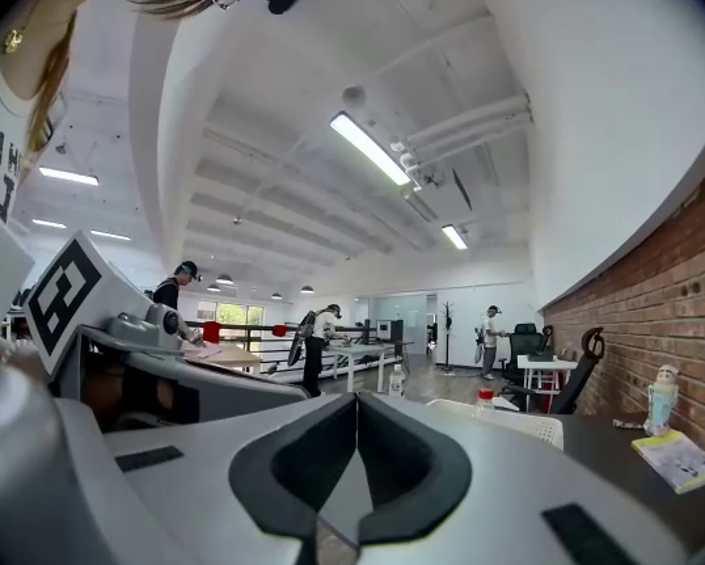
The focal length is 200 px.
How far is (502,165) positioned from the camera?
207.1 centimetres

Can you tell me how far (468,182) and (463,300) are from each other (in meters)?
3.147

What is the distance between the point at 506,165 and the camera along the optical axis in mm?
2037

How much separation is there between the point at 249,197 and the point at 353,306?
4.006 metres

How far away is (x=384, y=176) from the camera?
305.9cm

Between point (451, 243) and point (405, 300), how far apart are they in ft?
6.958

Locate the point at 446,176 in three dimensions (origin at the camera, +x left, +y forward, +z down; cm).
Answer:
(-115.5, 217.5, -134.1)

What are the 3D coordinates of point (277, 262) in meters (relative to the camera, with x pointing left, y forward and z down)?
(2.539, 6.427, -0.680)

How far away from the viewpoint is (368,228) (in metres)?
5.235

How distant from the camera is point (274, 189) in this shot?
3.672m

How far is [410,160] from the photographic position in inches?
73.82

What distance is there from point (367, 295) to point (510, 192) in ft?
15.364

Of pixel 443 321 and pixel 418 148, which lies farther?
pixel 443 321

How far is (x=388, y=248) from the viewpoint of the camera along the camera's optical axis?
20.382 feet

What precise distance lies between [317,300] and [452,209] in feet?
14.967

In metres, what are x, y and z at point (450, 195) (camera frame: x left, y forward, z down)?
(-1.297, 2.383, -1.177)

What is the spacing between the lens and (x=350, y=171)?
3017 millimetres

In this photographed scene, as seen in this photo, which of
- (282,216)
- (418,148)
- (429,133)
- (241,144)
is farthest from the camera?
(282,216)

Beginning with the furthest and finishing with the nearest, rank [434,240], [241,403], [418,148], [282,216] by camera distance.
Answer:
[434,240] → [282,216] → [418,148] → [241,403]

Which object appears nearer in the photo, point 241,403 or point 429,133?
point 241,403

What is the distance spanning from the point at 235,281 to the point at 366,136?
5810 millimetres

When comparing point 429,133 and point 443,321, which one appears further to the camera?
point 443,321

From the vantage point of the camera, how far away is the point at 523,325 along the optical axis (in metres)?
2.497
